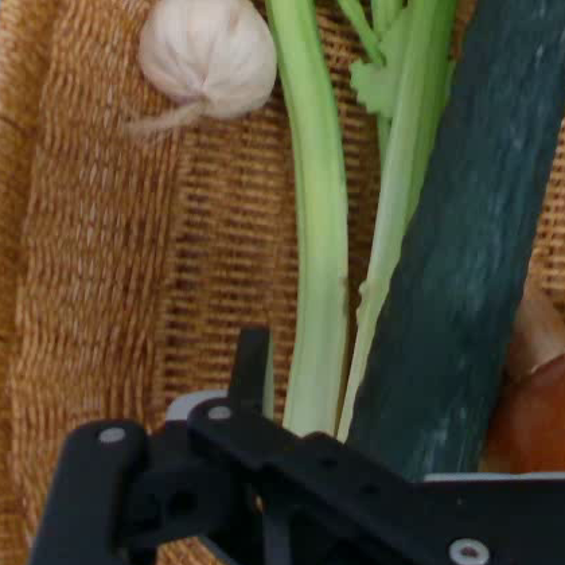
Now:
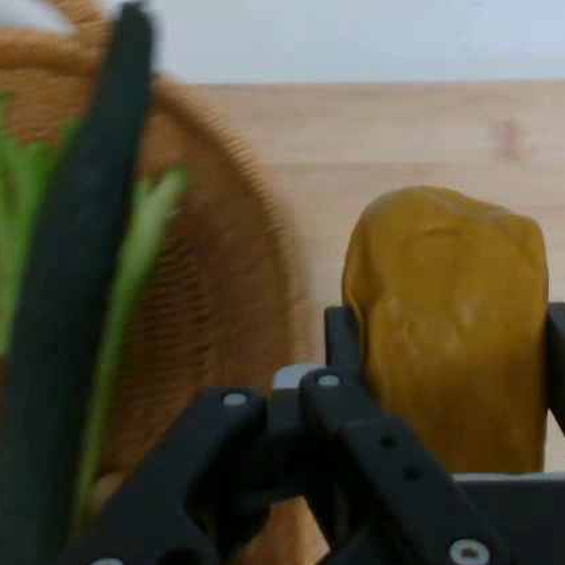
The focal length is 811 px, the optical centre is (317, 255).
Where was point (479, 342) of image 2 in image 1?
out of view
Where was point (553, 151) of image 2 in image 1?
out of view
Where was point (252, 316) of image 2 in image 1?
out of view
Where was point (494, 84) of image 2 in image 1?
out of view
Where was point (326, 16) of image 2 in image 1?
out of view
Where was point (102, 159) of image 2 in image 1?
out of view
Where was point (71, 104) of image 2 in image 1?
out of view
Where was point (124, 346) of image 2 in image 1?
hidden
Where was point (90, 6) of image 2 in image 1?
out of view
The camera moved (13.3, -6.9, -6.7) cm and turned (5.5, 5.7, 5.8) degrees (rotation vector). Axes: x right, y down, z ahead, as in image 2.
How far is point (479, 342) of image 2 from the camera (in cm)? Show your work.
Match in image 1: out of view, so can't triangulate
Depth by eye ≈ 16.9 cm
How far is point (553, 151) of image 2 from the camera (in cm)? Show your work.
Match in image 1: out of view, so can't triangulate
Depth by eye ≈ 42.4 cm
